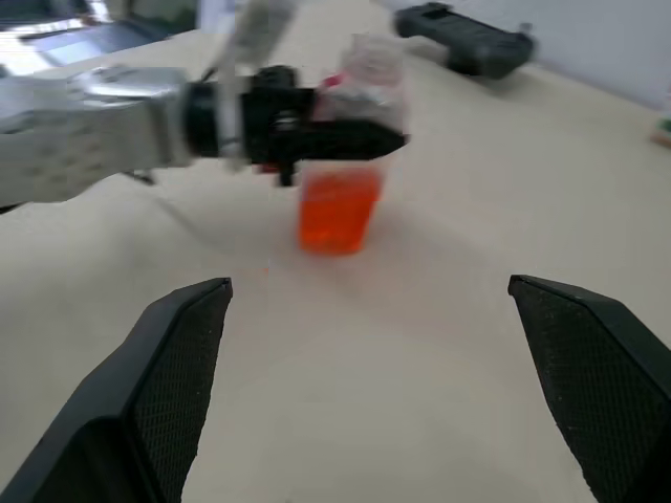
The distance separating point (177, 80) and the bottle located at (339, 210) is roughly 137 millimetres.
Point (647, 433) and the bottle located at (339, 210) differ in depth, and the closer of them is point (647, 433).
The z-distance from the camera to point (101, 75) is 255 millimetres.
The estimated depth of point (177, 80) from the camera is 258 millimetres.
Looking at point (274, 171) and point (430, 18), the one further back is point (430, 18).
For point (501, 90) versus point (564, 300), closer to the camera is point (564, 300).
